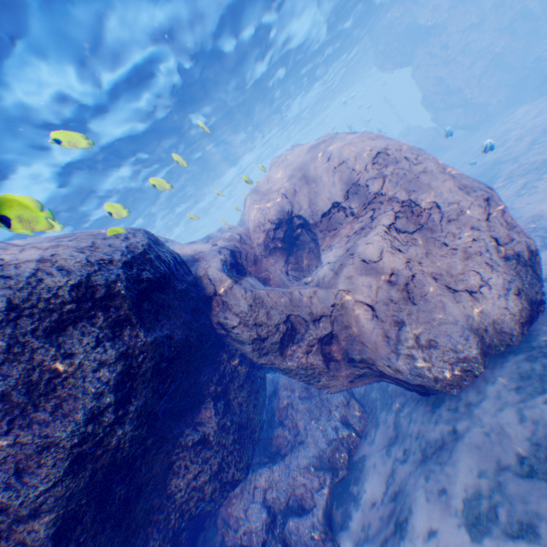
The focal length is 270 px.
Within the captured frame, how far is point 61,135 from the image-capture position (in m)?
3.95

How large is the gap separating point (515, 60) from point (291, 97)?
17673mm

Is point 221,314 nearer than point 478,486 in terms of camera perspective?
No

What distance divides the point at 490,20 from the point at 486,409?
3020cm

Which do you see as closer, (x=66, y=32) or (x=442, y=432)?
(x=442, y=432)

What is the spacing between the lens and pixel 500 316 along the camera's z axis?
4.35 metres

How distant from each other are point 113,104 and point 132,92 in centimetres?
87

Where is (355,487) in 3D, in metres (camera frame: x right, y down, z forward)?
(1.61, 4.18, 5.34)

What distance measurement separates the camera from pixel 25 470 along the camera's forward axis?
9.19ft

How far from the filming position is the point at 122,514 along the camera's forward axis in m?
3.56

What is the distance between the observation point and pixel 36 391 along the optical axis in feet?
9.72

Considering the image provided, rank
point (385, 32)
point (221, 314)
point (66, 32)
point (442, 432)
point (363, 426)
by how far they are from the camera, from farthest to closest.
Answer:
point (385, 32) → point (66, 32) → point (363, 426) → point (221, 314) → point (442, 432)

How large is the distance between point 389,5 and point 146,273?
101 feet

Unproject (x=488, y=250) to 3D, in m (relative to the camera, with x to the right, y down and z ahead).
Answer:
(3.67, -0.39, 4.68)

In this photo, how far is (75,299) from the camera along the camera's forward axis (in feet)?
10.5

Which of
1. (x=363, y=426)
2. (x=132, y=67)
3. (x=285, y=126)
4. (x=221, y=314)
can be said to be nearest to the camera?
(x=221, y=314)

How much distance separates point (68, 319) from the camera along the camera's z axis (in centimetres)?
316

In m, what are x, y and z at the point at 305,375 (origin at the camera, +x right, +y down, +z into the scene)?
(0.65, 2.08, 5.58)

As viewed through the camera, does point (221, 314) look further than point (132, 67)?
No

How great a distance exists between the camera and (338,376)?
18.1 feet

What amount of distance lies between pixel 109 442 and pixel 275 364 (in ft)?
9.91

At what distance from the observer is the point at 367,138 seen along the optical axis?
634cm

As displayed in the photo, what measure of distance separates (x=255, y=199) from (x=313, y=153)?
1955mm
